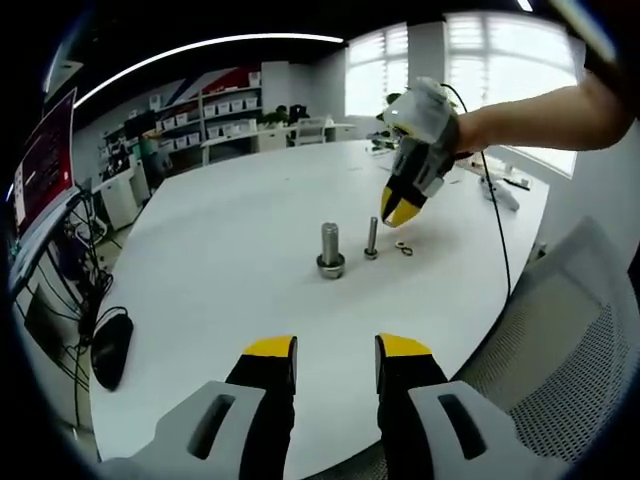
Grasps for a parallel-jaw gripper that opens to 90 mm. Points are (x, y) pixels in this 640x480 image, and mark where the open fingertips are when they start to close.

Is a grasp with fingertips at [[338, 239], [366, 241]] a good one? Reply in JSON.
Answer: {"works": false, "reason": "finger_hits_object"}

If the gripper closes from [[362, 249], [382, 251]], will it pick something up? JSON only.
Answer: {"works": false, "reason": "misses"}

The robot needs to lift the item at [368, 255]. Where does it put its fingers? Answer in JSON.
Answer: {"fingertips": [[357, 237], [385, 239]]}

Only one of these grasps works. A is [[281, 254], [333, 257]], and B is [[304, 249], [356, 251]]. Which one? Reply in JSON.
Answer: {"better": "B", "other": "slips"}

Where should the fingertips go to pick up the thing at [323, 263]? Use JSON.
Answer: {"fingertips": [[310, 250], [349, 245]]}

